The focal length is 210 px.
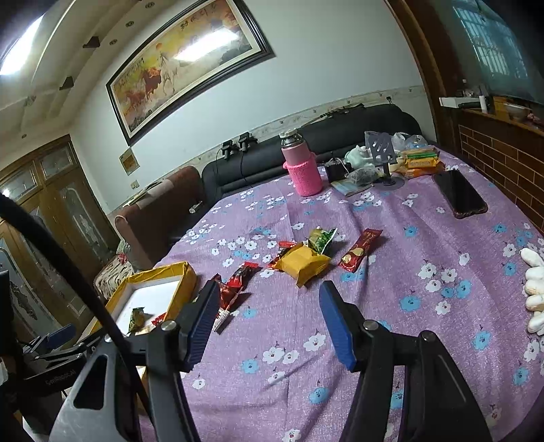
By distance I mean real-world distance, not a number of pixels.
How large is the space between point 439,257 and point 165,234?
1.63 metres

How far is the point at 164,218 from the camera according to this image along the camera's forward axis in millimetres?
1480

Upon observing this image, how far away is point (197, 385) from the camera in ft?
0.65

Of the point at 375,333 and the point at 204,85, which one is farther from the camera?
the point at 204,85

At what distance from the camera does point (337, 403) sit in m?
0.14

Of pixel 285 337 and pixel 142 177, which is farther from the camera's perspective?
pixel 142 177

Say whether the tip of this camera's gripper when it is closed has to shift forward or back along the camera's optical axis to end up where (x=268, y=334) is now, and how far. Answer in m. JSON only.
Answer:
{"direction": "forward", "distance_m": 0.114}

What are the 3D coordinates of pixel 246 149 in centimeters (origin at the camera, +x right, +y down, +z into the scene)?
(-19.1, -65.9, 160.8)

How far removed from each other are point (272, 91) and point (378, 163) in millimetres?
1426

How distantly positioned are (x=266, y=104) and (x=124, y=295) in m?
1.66

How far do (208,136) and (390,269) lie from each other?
6.266 feet

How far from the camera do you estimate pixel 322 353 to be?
0.19 meters

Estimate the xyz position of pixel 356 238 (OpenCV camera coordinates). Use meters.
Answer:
(0.140, 0.014, 0.319)

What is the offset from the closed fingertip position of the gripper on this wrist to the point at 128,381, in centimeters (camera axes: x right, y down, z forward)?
(-5.2, 1.8, -8.2)

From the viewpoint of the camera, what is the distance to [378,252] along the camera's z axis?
0.28 meters

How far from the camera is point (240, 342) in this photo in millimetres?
247

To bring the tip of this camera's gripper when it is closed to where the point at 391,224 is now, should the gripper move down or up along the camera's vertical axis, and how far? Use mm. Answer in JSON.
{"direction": "up", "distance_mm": 46}

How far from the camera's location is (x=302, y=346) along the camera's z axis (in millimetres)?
211

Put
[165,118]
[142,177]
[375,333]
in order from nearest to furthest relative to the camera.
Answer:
[375,333] < [165,118] < [142,177]

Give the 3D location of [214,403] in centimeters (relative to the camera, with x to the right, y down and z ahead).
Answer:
(-6.4, 19.7, 17.2)

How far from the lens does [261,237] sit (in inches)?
17.48

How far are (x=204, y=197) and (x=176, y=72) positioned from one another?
129.1cm

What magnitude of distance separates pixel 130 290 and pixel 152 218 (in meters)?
1.08

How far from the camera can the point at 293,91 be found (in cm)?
140.5

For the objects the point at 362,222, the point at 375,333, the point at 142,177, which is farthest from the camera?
the point at 142,177

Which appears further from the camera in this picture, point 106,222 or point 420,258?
point 106,222

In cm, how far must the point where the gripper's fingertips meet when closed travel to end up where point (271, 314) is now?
16.3
